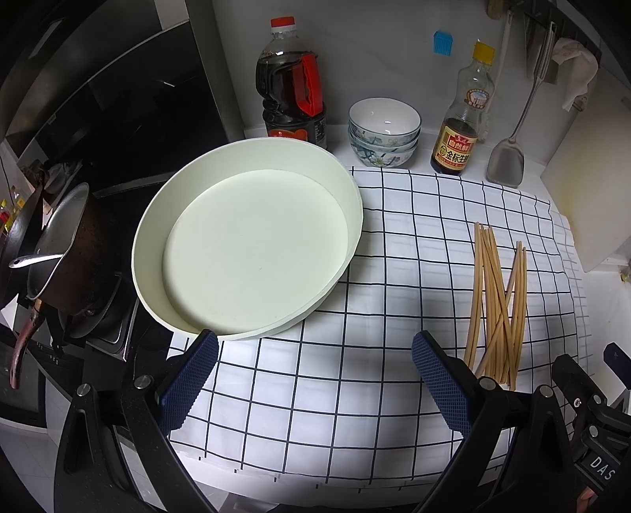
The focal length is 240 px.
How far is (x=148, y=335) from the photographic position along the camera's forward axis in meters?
0.270

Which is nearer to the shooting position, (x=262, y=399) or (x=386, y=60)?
(x=262, y=399)

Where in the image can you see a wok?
(59, 247)

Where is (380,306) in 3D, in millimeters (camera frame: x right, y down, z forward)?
(77, 50, 278)

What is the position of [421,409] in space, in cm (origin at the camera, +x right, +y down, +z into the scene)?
(11.7, 16.2, 21.5)

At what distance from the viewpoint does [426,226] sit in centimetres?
32.7

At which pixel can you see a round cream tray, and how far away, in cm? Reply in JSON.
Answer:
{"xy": [252, 252], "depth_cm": 29.5}

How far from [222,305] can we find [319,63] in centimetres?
40.1

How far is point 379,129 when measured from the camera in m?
0.306

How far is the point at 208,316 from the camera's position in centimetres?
25.7

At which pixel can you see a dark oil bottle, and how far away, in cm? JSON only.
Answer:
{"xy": [294, 99], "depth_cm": 28.5}

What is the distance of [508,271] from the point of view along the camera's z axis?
0.285 metres

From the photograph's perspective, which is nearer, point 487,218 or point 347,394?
point 347,394

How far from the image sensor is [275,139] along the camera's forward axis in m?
0.317

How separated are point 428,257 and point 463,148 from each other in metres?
0.202

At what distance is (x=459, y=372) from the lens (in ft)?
0.230

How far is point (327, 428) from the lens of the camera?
0.701 ft

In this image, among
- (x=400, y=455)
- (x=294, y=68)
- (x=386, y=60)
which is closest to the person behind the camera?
(x=400, y=455)

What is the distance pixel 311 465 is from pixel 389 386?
123 millimetres

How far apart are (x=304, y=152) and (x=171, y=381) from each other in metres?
0.320
